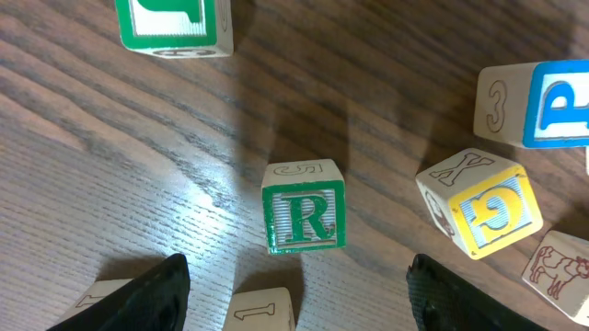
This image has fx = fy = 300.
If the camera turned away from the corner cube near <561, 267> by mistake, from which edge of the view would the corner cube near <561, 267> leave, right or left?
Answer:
right
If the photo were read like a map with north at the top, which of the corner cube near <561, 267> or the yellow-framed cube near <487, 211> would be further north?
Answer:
the yellow-framed cube
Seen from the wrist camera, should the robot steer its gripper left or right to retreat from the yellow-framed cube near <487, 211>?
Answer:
left
